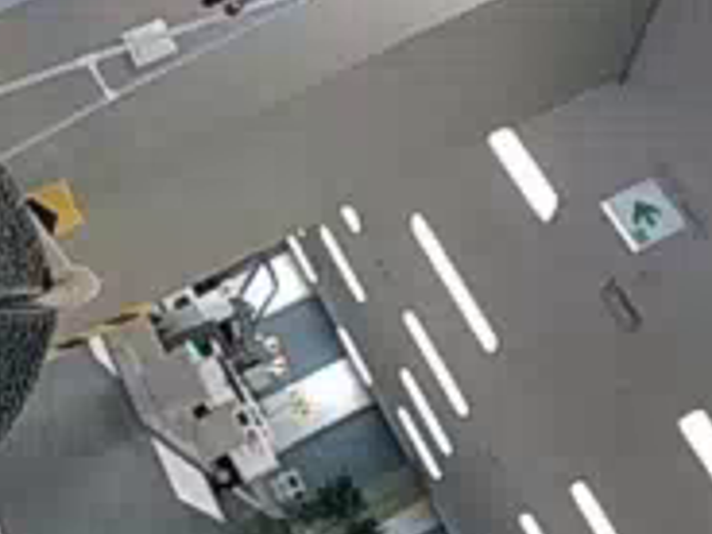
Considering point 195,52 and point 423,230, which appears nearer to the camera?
point 195,52

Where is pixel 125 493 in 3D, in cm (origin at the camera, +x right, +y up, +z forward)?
(-135.7, -133.4, 485.7)

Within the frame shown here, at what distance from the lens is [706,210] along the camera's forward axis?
3028 millimetres

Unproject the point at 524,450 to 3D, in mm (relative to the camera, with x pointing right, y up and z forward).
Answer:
(1431, -1572, 7152)

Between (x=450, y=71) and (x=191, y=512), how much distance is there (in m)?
5.11

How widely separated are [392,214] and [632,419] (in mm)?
3443

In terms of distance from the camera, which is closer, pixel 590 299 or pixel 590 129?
pixel 590 129

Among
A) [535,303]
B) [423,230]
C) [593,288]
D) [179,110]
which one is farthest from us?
[423,230]

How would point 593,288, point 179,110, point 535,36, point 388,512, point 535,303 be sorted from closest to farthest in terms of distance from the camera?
point 179,110 < point 535,36 < point 593,288 < point 535,303 < point 388,512

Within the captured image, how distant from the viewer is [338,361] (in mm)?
15367

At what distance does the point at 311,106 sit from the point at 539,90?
0.96 meters

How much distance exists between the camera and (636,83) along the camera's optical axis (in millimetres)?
3077

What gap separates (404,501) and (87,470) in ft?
36.47

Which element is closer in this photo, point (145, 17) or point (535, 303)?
point (145, 17)

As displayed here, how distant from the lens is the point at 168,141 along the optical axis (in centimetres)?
219.5

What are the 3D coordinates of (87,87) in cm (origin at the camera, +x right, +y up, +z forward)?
(-73.0, 48.6, 227.1)

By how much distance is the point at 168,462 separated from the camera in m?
6.70

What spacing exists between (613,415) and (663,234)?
2.05 metres

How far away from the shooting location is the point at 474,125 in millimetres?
2893

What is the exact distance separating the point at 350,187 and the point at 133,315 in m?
0.85

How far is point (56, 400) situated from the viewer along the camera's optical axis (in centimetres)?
434.9

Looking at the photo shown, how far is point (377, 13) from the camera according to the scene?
231.2cm

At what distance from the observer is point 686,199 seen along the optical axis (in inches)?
122.61
